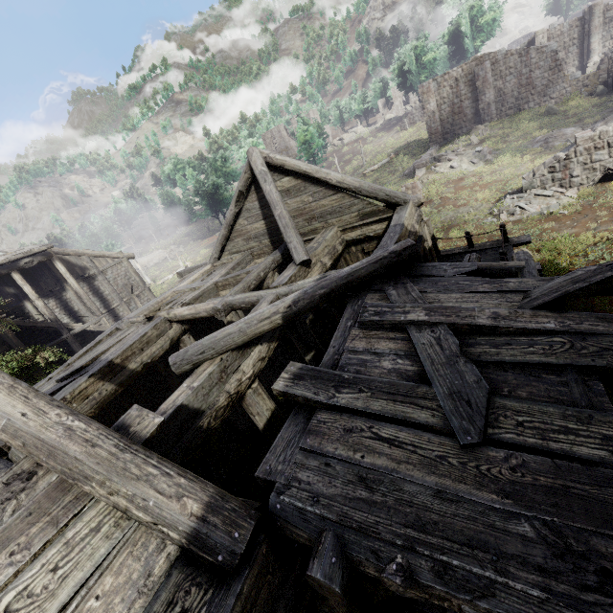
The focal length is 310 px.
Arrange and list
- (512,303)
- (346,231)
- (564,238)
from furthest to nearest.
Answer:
(564,238)
(346,231)
(512,303)

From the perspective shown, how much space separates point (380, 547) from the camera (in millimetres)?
2232

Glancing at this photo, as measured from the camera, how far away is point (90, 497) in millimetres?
2645

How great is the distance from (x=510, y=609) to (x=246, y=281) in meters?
8.03

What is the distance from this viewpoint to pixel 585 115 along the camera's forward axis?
23.5 m

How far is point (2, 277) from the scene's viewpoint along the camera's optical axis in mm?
19453

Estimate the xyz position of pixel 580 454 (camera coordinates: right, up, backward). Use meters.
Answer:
(2.15, -1.16, -2.40)

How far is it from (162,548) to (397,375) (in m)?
2.68

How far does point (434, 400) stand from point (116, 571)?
298 cm

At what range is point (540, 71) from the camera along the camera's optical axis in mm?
27547

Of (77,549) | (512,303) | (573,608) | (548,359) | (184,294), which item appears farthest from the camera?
(184,294)

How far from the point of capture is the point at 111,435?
9.09 ft

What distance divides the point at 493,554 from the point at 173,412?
4.06m

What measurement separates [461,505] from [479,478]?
26cm

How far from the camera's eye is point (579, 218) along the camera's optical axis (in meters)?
13.6

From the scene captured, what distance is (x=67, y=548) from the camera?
2.33m

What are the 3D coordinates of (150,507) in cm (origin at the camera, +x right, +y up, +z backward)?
(-121, -156, -239)

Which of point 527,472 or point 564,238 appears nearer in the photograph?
point 527,472

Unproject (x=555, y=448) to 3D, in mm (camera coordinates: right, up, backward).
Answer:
(2000, -1145, -2467)

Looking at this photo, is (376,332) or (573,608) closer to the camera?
(573,608)

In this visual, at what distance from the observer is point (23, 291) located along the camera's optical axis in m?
20.3

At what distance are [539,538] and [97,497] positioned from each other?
130 inches

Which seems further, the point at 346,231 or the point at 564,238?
the point at 564,238
